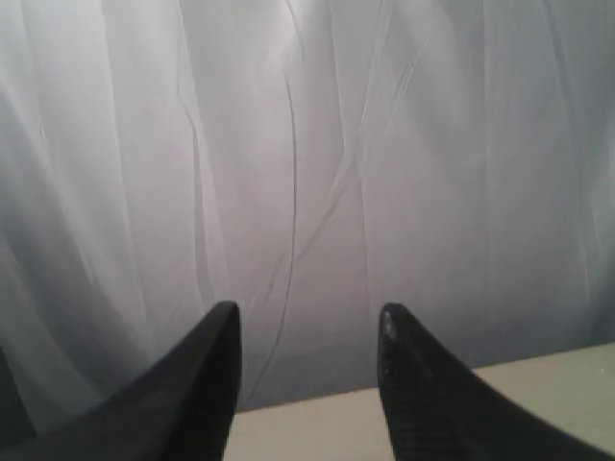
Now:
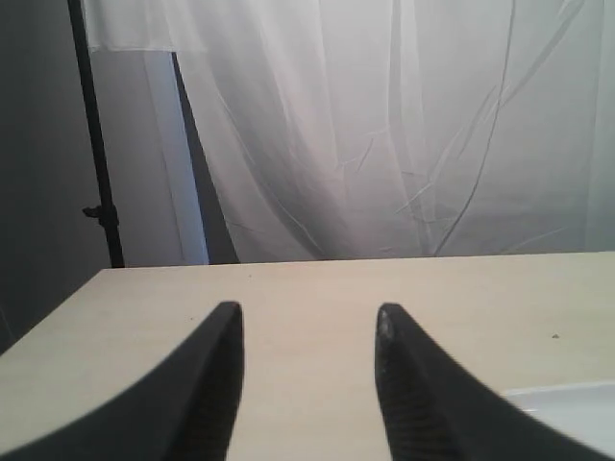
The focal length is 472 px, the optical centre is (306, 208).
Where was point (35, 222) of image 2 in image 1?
out of view
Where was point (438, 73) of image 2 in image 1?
[239, 235]
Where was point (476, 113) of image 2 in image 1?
[274, 268]
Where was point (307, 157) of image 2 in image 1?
[114, 314]
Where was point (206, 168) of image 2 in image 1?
out of view
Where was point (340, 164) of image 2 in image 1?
[150, 320]
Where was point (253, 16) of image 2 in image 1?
[53, 182]
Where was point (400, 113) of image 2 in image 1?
[207, 270]
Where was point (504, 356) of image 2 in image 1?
out of view
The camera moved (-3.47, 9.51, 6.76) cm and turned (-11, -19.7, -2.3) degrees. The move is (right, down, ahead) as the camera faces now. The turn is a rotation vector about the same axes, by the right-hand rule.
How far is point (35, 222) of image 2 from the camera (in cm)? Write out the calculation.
Same point in image 1: out of view, so can't triangulate
Depth ≈ 96.2 cm
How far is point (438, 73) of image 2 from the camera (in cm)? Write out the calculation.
Same point in image 1: (239, 235)
Lens distortion: small
With the camera's turn undone = (239, 235) rotated by (11, 19.7, 2.3) degrees = (404, 143)
Disparity in y = 143 - 73 = 70 px
Pixels from centre = 143 - 208 = -65 px
Depth = (focal length × move down - pixels from centre × move ahead) / disparity = (472 × 9.51 - (-65) × 6.76) / 70 = (4488.72 - (-439.4)) / 70 = 4928.12 / 70 = 70.4 cm
